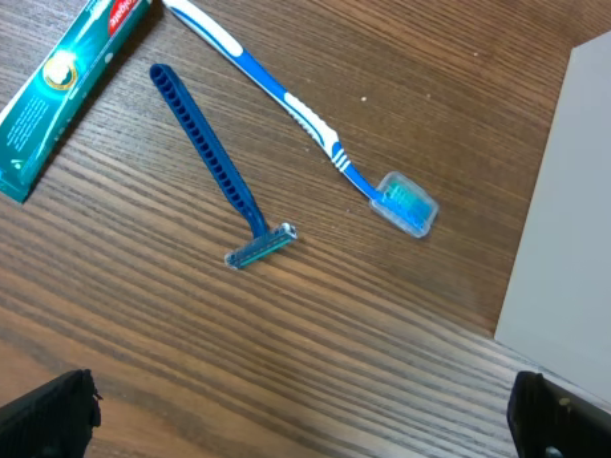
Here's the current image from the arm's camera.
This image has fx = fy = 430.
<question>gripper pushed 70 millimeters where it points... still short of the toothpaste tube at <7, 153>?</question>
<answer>Yes.</answer>
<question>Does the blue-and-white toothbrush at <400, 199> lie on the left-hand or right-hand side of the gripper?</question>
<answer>Right.</answer>
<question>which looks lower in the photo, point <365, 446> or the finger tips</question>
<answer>Point <365, 446>.</answer>
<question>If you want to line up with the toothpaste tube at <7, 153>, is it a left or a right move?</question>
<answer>Left.</answer>
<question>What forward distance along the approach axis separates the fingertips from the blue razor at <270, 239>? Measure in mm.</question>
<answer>136 millimeters.</answer>
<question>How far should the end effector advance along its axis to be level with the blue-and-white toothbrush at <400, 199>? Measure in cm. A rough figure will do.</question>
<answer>16 centimeters.</answer>
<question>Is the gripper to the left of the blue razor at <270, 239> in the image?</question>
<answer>No.</answer>
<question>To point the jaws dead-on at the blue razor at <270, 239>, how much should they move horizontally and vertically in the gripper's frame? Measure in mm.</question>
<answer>18 millimeters left, then 29 millimeters down.</answer>
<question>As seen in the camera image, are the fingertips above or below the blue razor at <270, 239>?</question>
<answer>Below.</answer>
